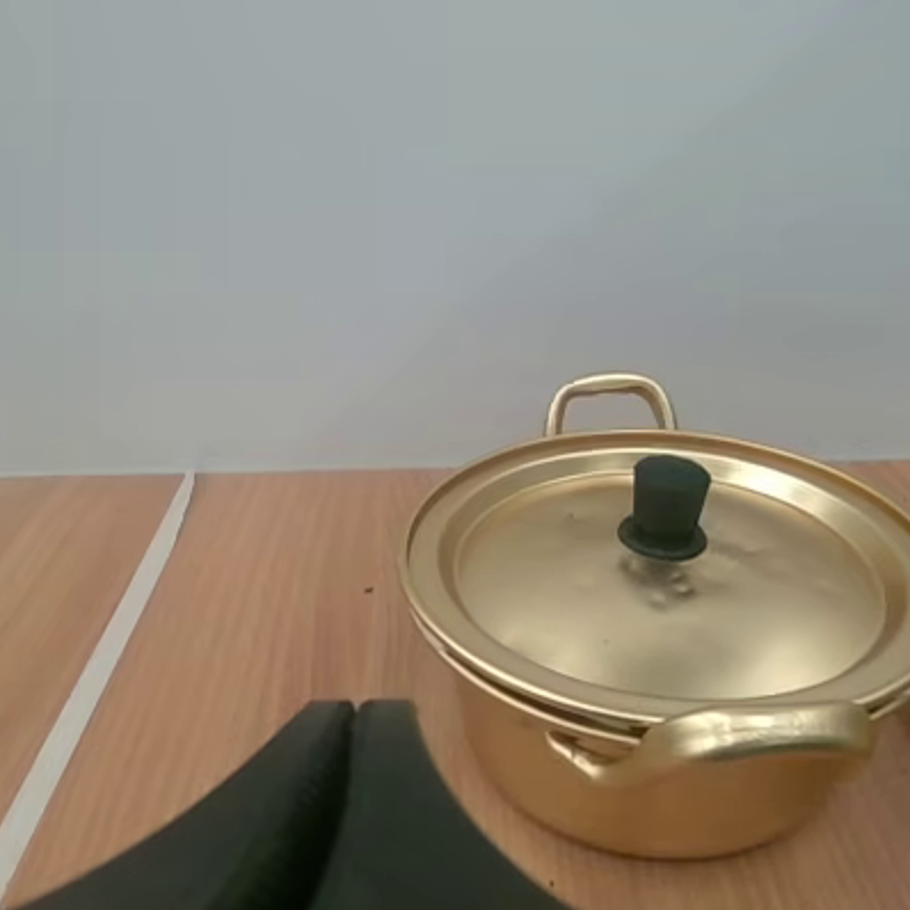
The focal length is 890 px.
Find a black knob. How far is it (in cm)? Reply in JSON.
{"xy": [671, 501], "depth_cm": 27.2}
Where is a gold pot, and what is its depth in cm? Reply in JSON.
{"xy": [675, 769], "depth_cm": 20.7}
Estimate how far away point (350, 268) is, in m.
0.444
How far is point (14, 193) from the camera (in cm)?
42.2
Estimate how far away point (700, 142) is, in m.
0.414
